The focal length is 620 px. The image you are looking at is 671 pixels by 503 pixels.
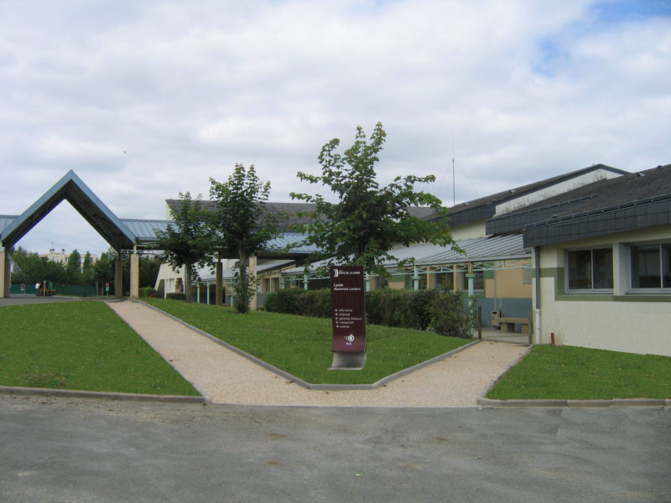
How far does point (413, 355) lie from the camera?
13656mm

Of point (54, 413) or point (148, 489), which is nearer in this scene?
point (148, 489)

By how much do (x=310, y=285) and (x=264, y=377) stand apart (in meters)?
25.4

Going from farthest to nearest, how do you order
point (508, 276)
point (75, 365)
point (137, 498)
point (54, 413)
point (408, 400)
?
point (508, 276) → point (75, 365) → point (408, 400) → point (54, 413) → point (137, 498)

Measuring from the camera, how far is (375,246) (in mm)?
15500

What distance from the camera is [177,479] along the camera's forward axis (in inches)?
214

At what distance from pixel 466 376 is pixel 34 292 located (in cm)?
6575

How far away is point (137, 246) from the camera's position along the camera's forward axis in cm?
3288

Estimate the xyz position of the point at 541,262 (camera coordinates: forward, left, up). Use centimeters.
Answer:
(1766, -582, -32)

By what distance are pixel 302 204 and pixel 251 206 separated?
36.2m

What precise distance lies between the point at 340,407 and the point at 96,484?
4350mm

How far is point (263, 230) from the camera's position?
23359 millimetres

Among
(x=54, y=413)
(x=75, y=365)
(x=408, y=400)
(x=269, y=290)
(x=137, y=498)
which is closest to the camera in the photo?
(x=137, y=498)

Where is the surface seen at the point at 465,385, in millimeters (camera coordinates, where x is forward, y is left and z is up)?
(10805, -2242, -2314)

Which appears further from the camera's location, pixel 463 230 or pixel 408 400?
pixel 463 230

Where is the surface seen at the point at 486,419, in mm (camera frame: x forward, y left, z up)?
(8289, -1998, -2232)

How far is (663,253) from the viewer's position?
14.5 m

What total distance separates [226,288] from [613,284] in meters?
34.0

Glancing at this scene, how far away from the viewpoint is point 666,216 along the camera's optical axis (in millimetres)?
13664

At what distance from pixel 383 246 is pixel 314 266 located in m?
16.8

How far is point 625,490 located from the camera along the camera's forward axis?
17.4 feet

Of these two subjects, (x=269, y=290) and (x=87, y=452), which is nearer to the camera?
(x=87, y=452)

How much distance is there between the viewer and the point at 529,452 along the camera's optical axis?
6598mm
